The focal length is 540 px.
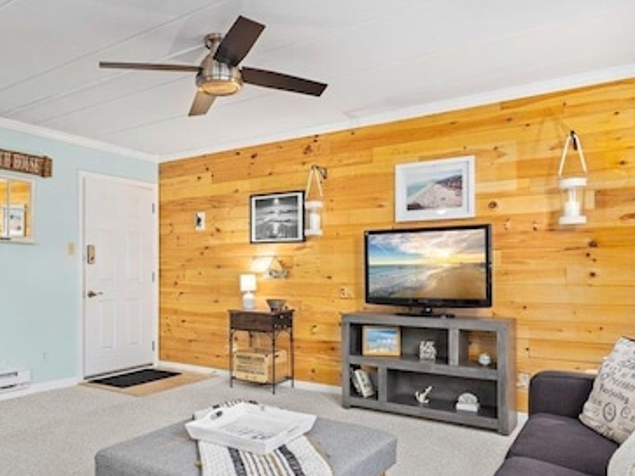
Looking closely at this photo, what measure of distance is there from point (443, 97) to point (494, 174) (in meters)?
0.69

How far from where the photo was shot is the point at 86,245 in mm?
5089

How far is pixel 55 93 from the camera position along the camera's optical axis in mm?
3883

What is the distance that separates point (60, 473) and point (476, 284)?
2981mm

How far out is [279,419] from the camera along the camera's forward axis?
2.23 metres

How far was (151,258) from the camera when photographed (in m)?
5.86

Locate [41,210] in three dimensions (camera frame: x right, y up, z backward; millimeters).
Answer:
(-2491, 244, -4687)

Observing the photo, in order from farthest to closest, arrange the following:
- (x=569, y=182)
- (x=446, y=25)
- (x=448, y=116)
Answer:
(x=448, y=116) > (x=569, y=182) > (x=446, y=25)

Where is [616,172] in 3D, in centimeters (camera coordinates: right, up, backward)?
(193, 41, -380)

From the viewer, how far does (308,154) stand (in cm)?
502

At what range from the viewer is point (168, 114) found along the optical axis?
4460 mm

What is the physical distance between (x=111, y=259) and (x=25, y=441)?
8.03 ft

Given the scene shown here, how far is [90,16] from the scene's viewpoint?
2.78m

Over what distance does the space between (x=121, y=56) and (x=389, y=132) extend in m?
2.22

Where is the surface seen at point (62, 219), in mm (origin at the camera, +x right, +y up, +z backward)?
(-2386, 170, -4869)

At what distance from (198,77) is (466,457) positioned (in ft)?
8.68

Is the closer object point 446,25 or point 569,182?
point 446,25

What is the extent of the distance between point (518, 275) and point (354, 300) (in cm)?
133

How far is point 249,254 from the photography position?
5.33 meters

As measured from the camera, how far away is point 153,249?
5883 mm

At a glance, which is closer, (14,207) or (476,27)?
(476,27)

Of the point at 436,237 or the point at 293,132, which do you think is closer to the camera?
the point at 436,237

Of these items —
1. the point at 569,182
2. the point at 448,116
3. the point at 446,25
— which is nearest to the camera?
the point at 446,25
